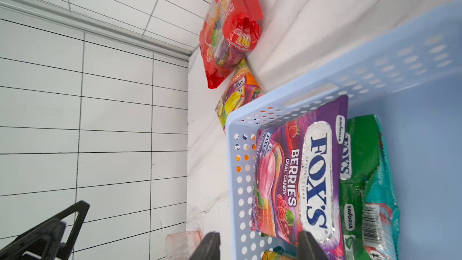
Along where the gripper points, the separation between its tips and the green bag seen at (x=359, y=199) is 7.4 cm.
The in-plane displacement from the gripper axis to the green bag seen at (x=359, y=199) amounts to 9.5 cm to the right and 4.5 cm down.
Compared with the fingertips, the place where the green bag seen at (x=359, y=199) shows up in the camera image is higher.
